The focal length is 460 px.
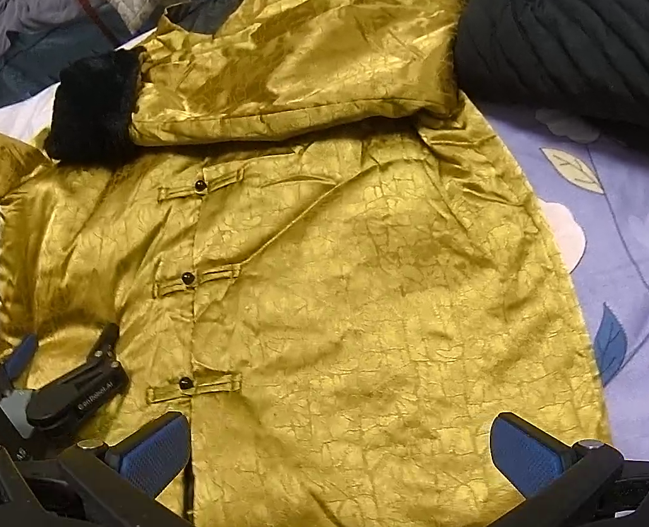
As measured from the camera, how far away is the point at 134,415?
12.82 inches

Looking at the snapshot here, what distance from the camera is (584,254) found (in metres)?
0.303

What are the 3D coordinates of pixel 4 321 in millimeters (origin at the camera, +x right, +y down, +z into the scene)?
(-311, 49, 385)

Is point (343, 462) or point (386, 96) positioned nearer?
point (343, 462)

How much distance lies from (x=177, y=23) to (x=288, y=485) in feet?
1.682

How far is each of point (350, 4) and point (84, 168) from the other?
0.293 m

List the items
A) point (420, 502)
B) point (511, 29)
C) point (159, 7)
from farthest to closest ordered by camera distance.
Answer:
1. point (159, 7)
2. point (511, 29)
3. point (420, 502)

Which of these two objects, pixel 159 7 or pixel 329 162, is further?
pixel 159 7

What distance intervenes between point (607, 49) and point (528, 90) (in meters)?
0.073

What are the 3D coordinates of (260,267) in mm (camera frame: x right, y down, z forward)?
(-45, 3, 338)

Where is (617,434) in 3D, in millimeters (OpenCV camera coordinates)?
(186, 104, 246)

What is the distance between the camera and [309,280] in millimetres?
323

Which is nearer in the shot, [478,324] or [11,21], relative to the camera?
[478,324]

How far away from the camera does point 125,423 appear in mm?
326

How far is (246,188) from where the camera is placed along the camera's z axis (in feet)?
1.211

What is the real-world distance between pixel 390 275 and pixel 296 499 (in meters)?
0.154

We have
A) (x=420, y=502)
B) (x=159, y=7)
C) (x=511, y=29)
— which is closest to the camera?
(x=420, y=502)

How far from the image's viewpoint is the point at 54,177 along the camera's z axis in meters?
0.412

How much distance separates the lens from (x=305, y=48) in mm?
369

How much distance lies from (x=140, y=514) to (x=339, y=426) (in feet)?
0.728

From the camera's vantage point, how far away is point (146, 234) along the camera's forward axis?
0.384 metres

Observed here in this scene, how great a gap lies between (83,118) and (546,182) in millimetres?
404

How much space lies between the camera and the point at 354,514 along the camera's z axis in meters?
0.248
